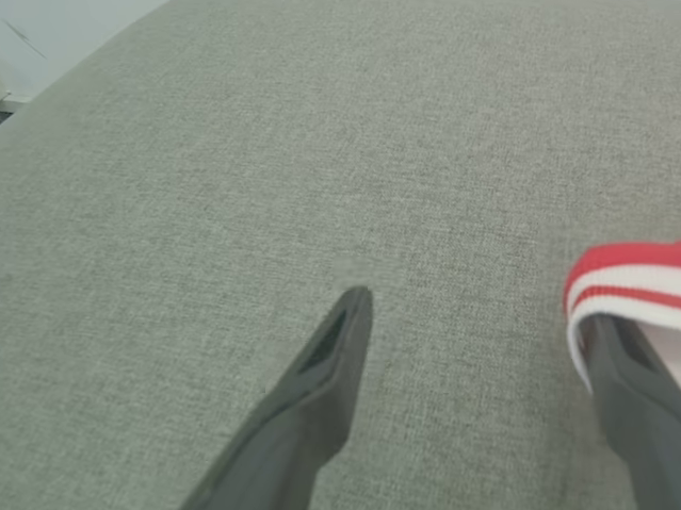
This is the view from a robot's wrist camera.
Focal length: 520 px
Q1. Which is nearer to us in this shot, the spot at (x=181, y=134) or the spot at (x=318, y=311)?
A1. The spot at (x=318, y=311)

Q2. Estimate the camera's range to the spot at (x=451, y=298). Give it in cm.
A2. ~16.5cm

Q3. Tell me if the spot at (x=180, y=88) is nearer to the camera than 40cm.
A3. Yes

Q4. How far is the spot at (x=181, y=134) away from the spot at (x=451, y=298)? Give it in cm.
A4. ~15.8cm

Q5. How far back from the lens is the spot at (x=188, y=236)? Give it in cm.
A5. ~21.2cm

